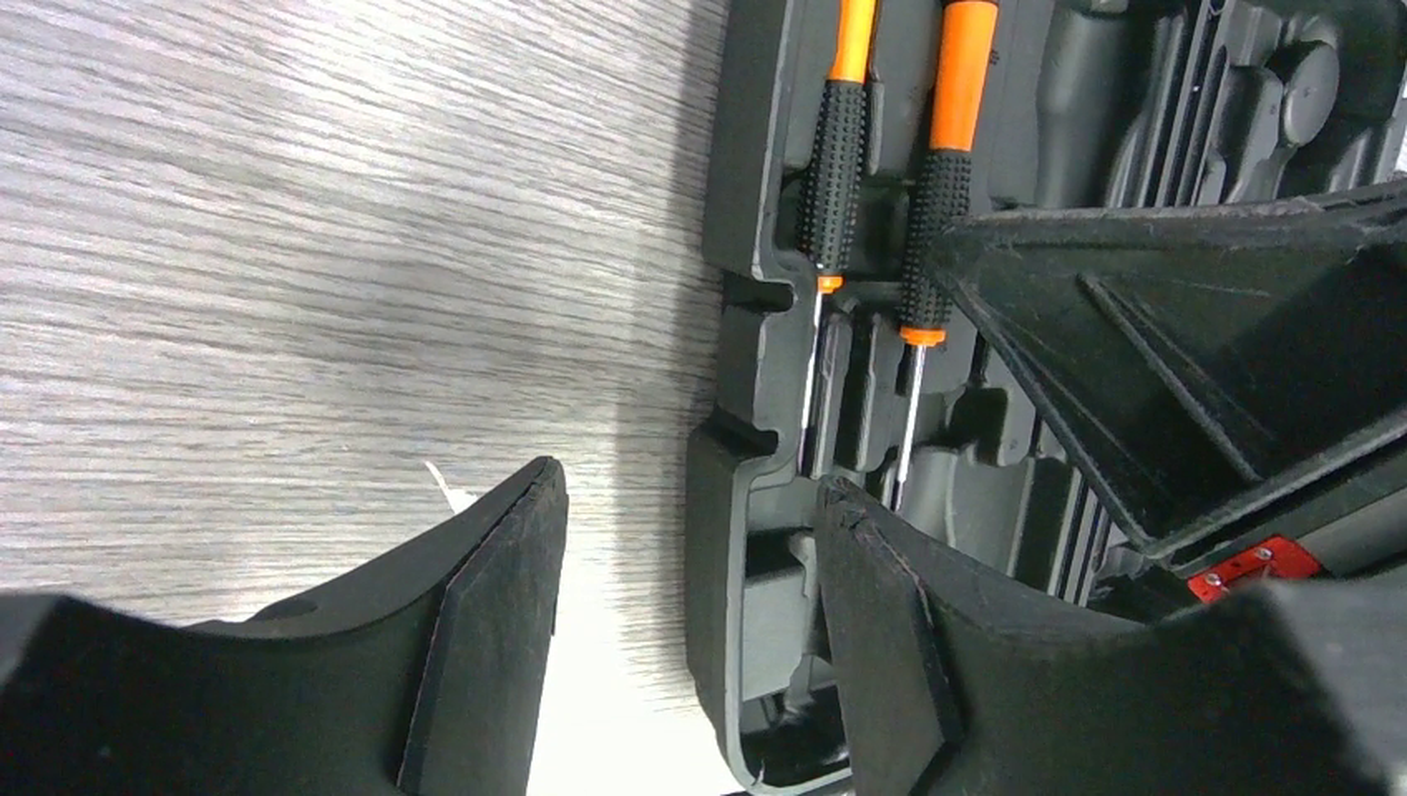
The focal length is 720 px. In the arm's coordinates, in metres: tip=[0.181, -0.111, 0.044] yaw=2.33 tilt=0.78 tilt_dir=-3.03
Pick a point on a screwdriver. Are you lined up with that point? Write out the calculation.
Screwdriver: at (944, 148)
Spot straight below the gripper: (615, 438)
Error right in the picture ~ 0.072 m
Error up in the picture ~ 0.069 m
Picture right, in the arm's axes = (cos(yaw), sin(yaw)) = (cos(2.33), sin(2.33)) = (-0.688, 0.725)
Picture up, in the arm's axes = (-sin(yaw), cos(yaw)) = (-0.725, -0.688)
Move = error right * picture right + error up * picture up = 0.072 * (-0.688, 0.725) + 0.069 * (-0.725, -0.688) = (-0.100, 0.005) m
Target = tip + move = (0.181, -0.111) + (-0.100, 0.005) = (0.081, -0.106) m
Length of the move = sqrt((-0.100)**2 + 0.005**2) = 0.100 m
Lined up (within 0.02 m)? 0.100 >= 0.02, so no
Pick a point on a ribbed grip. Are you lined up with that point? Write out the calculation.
Ribbed grip: at (837, 156)
Spot straight below the gripper: (615, 438)
Error right in the picture ~ 0.043 m
Error up in the picture ~ 0.067 m
Picture right, in the arm's axes = (cos(yaw), sin(yaw)) = (cos(2.33), sin(2.33)) = (-0.688, 0.725)
Picture up, in the arm's axes = (-sin(yaw), cos(yaw)) = (-0.725, -0.688)
Move = error right * picture right + error up * picture up = 0.043 * (-0.688, 0.725) + 0.067 * (-0.725, -0.688) = (-0.078, -0.015) m
Target = tip + move = (0.181, -0.111) + (-0.078, -0.015) = (0.103, -0.126) m
Length of the move = sqrt((-0.078)**2 + (-0.015)**2) = 0.079 m
Lined up (within 0.02 m)? 0.079 >= 0.02, so no
